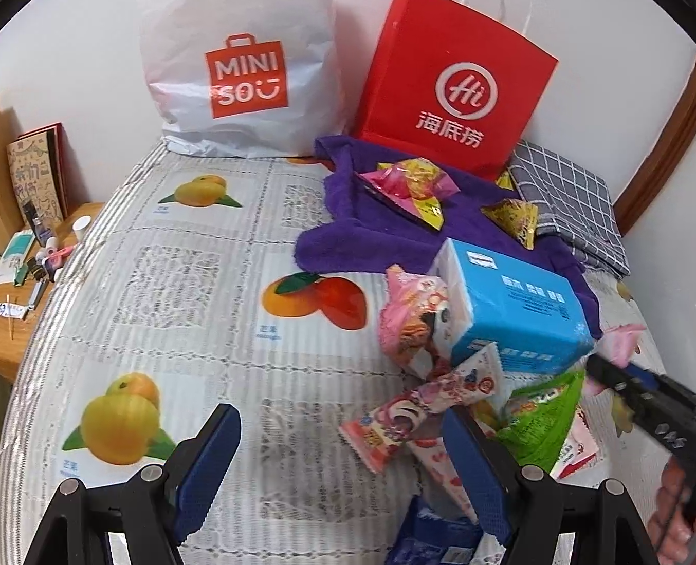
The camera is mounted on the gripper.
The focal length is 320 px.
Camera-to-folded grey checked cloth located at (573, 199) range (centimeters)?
around 49 cm
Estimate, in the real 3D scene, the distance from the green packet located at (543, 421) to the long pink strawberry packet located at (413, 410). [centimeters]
around 9 cm
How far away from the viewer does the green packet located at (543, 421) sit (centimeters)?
around 16 cm
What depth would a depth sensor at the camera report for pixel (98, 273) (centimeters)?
around 21 cm
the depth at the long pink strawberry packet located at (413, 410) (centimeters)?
around 18 cm
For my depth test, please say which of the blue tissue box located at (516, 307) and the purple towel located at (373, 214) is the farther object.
the purple towel
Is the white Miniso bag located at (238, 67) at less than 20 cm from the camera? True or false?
false
